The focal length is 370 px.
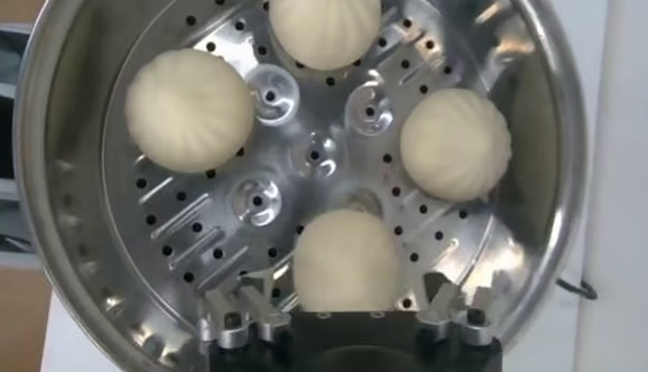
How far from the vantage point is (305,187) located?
0.254 meters

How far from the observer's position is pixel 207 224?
247 mm

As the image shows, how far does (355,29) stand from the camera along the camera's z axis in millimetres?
229

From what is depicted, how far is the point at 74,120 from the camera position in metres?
0.203

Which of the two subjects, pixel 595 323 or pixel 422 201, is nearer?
pixel 422 201

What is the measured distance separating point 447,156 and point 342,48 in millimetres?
95

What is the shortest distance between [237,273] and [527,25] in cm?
23.9

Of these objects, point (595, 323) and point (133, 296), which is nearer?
point (133, 296)

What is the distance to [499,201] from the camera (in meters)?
0.256

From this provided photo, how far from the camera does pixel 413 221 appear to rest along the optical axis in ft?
0.858

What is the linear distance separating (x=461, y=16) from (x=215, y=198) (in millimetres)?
204

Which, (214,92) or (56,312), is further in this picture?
(56,312)

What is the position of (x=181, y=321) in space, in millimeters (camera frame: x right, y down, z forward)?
(-93, 88, 237)

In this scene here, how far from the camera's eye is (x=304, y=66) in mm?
255

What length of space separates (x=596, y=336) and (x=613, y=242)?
108 mm

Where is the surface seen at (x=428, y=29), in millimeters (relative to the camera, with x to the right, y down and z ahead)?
(73, -109, 260)

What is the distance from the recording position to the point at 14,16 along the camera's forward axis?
3.566ft
